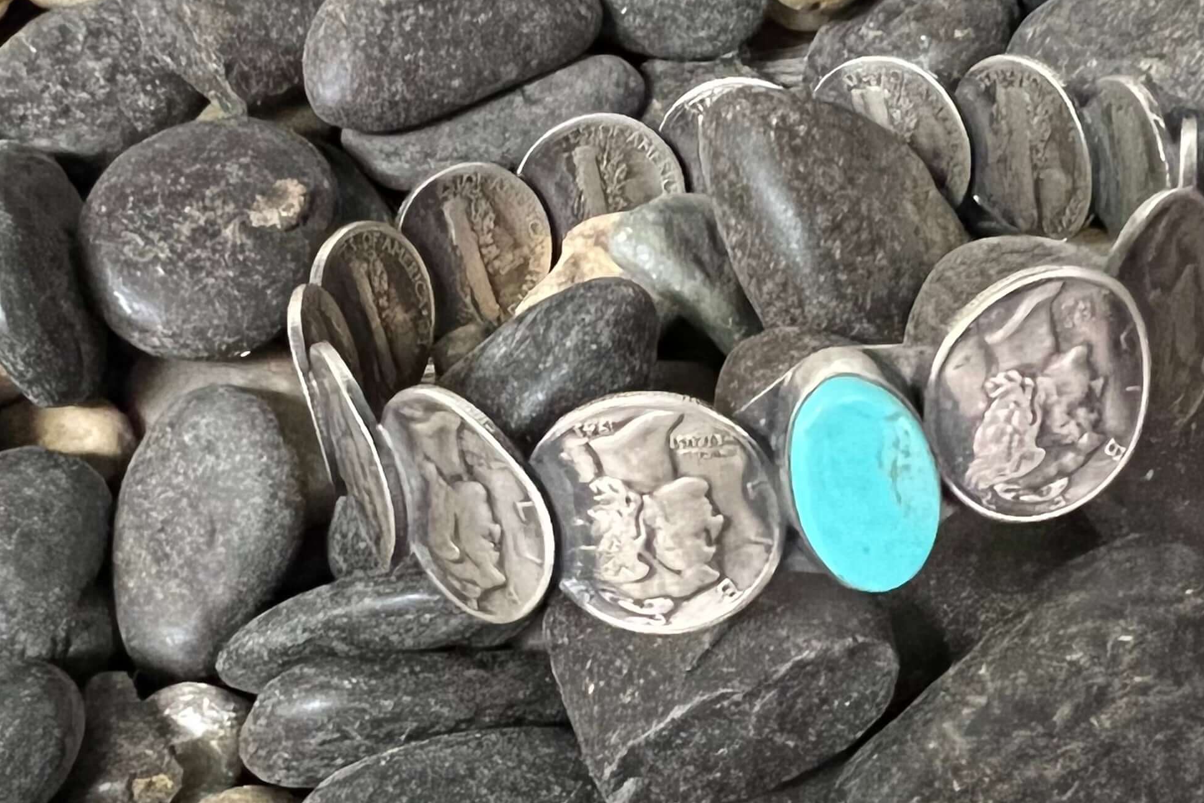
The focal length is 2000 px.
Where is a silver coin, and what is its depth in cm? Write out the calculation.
Pixel: (1039, 393)
Opposite edges: (984, 514), (1093, 272)
Size in pixels = sqrt((1093 - 984)**2 + (514 - 272)**2) = 265 px
True size ~ 1.8 cm
Depth = focal length * true size / size in pixels = 2000 * 1.8 / 265 = 13.6 cm
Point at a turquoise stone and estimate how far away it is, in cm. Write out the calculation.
Pixel: (863, 483)
Opposite edges: (836, 375), (889, 589)
Size in pixels = sqrt((889 - 836)**2 + (589 - 375)**2) = 220 px
True size ~ 1.5 cm
Depth = focal length * true size / size in pixels = 2000 * 1.5 / 220 = 13.6 cm
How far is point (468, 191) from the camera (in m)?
0.178
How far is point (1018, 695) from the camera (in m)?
0.131
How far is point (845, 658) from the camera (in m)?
0.136
